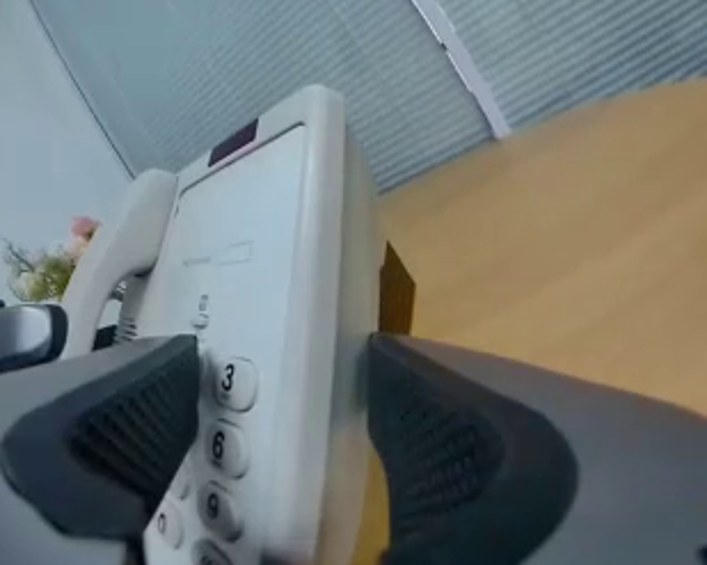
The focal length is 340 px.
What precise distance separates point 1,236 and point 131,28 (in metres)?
0.839

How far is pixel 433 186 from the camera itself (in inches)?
28.02

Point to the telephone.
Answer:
(268, 275)

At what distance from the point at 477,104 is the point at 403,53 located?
0.642 ft

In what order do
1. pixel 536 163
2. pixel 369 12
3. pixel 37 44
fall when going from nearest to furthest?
pixel 536 163 < pixel 369 12 < pixel 37 44

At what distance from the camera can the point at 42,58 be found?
797 millimetres

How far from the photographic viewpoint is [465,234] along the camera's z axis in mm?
497

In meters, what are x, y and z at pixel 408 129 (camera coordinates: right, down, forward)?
(0.138, -0.344, 0.754)

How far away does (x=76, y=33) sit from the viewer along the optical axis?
73.1 centimetres

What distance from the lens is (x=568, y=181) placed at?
0.443 metres

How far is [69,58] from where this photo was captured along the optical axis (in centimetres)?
79.7

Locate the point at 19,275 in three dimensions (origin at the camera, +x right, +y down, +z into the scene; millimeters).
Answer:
(-402, 23, 314)

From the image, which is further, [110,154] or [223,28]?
[110,154]

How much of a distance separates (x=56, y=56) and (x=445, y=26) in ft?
4.435

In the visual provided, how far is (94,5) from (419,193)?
117.4 cm

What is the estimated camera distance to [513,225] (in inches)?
17.58

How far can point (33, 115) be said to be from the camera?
34.57 inches

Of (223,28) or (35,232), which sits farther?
(35,232)
